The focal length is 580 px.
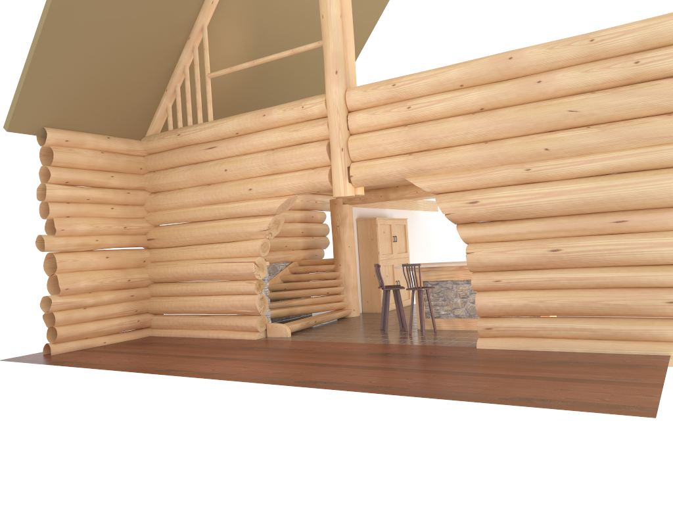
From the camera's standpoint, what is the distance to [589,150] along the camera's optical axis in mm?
8192

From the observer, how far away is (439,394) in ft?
21.1

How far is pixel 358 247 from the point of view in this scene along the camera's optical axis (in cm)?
1503

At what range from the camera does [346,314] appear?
14013mm

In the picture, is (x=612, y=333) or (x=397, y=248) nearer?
(x=612, y=333)

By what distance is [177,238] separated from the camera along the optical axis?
41.5 ft

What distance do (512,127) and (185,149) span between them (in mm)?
6964

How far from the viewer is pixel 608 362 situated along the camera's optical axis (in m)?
7.46

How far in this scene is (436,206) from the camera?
19.6m

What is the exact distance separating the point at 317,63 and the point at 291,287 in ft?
20.6

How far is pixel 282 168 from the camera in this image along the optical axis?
36.4 feet

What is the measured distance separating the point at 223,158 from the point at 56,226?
3482mm

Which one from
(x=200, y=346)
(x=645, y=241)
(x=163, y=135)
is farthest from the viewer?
(x=163, y=135)

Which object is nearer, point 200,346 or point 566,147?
point 566,147

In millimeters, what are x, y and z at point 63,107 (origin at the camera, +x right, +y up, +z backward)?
(-5271, 2797, -11249)

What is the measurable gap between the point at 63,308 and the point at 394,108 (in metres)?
7.39

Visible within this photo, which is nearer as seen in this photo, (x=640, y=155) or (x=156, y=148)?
(x=640, y=155)

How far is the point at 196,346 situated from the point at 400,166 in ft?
16.8

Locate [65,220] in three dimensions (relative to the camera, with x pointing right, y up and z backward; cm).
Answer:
(-534, 63, -1148)

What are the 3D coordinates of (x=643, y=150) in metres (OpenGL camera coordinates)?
(4.13, 1.38, -7.85)

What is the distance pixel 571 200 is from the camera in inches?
325

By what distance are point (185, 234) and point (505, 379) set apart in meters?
7.88

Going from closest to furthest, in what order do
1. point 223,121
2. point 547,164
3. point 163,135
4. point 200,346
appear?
1. point 547,164
2. point 200,346
3. point 223,121
4. point 163,135
